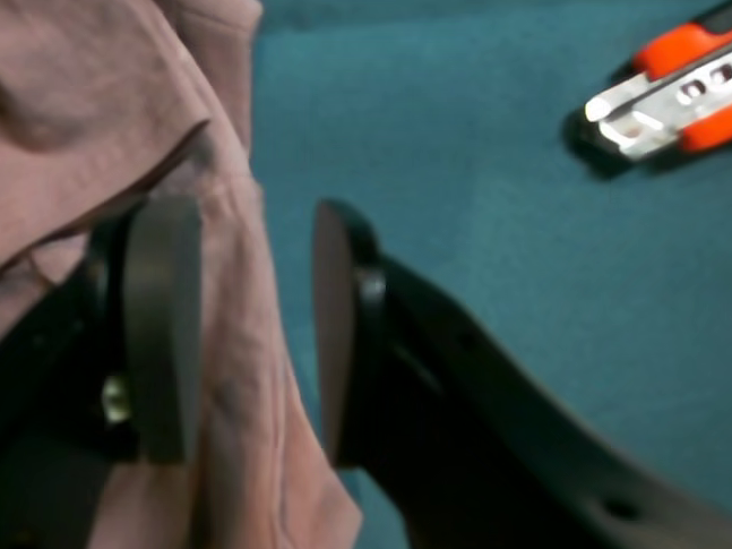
Which has the larger depth value, the surface at (x=147, y=300) or the surface at (x=156, y=537)?
Answer:
the surface at (x=156, y=537)
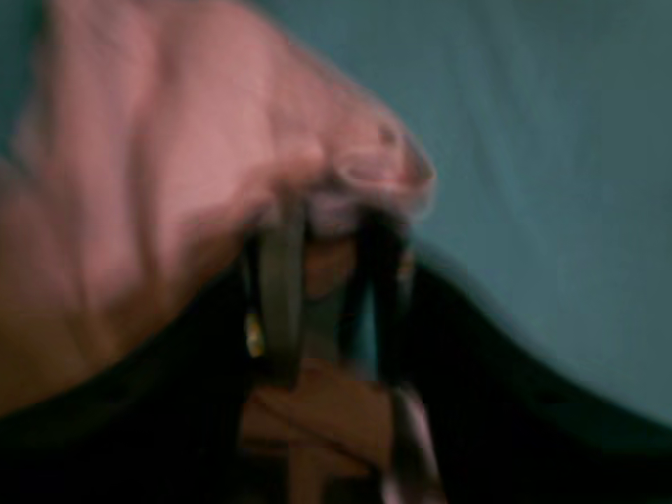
Which has the larger depth value, the surface at (x=634, y=344) or the surface at (x=407, y=290)?
Answer:
the surface at (x=634, y=344)
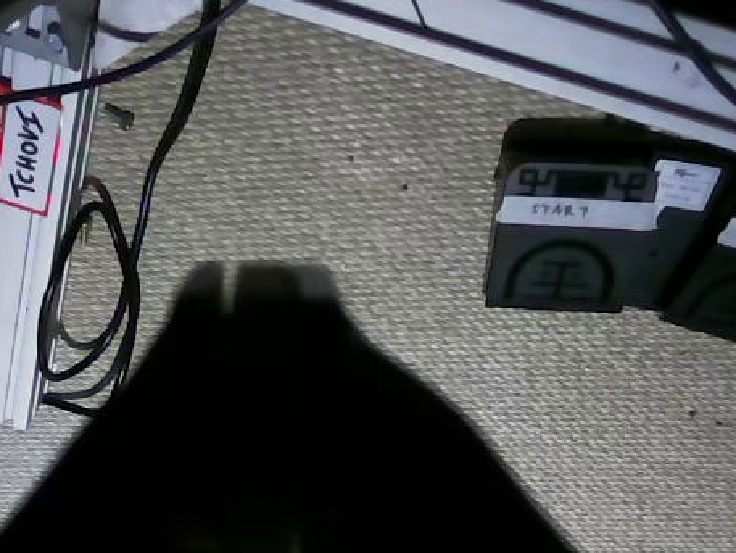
Which has the larger depth value, the surface at (x=113, y=41) or the surface at (x=157, y=112)?
Answer:
the surface at (x=157, y=112)
